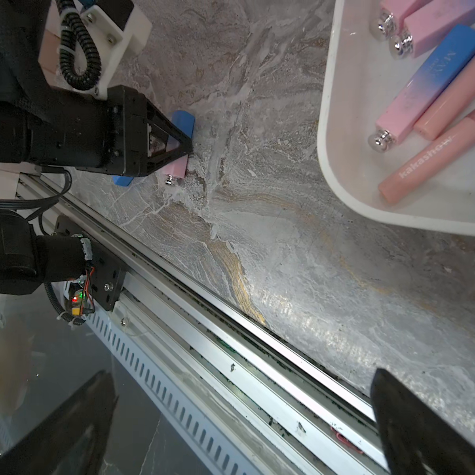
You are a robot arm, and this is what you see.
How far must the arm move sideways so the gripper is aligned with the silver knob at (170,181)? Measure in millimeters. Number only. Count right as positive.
-97
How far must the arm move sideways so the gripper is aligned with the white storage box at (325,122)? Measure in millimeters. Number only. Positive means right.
48
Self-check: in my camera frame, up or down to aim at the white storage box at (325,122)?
up
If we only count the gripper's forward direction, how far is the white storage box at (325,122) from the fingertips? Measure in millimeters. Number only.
116
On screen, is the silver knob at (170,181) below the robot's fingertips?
no
